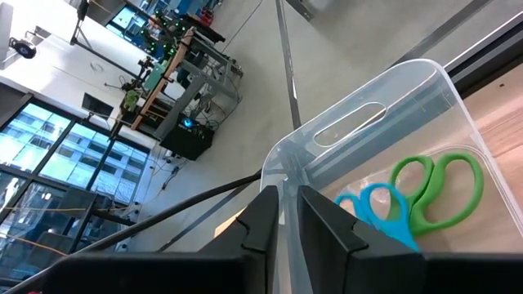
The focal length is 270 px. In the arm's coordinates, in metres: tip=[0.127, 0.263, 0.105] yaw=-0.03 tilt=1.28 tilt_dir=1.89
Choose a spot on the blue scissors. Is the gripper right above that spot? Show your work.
Blue scissors: pixel (395, 228)
Going straight down, the gripper lands at: (429, 268)
Gap right in the image ≈ -0.007 m
Gap up in the image ≈ 0.026 m
Image right, in the arm's axes = (cos(yaw), sin(yaw)) = (cos(-0.03), sin(-0.03)) = (1.000, -0.030)
Image up, in the arm's axes = (-sin(yaw), cos(yaw)) = (0.030, 1.000)
Move = gap right * image right + gap up * image up = -0.007 * (1.000, -0.030) + 0.026 * (0.030, 1.000) = (-0.006, 0.026) m
Goal = tip + move = (0.127, 0.263) + (-0.006, 0.026) = (0.121, 0.289) m
Distance to move = sqrt((-0.006)^2 + 0.026^2) = 0.027 m
Lined up (within 0.02 m)? 0.027 >= 0.02, so no
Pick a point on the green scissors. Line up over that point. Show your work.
Green scissors: pixel (420, 199)
Going straight down, the gripper lands at: (429, 268)
Gap right in the image ≈ 0.015 m (as if seen from straight overhead; perspective puts the point's pixel left of the landing spot)
Gap up in the image ≈ 0.042 m
Image right, in the arm's axes = (cos(yaw), sin(yaw)) = (cos(-0.03), sin(-0.03)) = (1.000, -0.030)
Image up, in the arm's axes = (-sin(yaw), cos(yaw)) = (0.030, 1.000)
Move = gap right * image right + gap up * image up = 0.015 * (1.000, -0.030) + 0.042 * (0.030, 1.000) = (0.016, 0.042) m
Goal = tip + move = (0.127, 0.263) + (0.016, 0.042) = (0.143, 0.305) m
Distance to move = sqrt(0.016^2 + 0.042^2) = 0.045 m
Lined up to begin with (within 0.02 m)? 0.045 >= 0.02, so no
